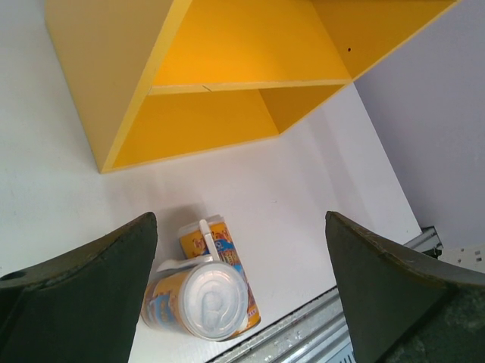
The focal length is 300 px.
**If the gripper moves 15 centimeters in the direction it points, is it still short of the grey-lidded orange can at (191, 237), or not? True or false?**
False.

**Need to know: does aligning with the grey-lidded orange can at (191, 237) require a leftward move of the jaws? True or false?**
True.

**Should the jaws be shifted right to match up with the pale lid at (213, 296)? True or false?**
False.

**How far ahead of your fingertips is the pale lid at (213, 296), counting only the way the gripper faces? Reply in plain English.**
Moving straight along its axis, the tool tip reaches the level of the pale lid at (213, 296) after 0.7 centimeters.

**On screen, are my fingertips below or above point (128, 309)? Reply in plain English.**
In the photo, the fingertips are above point (128, 309).

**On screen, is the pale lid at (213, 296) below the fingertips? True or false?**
True.

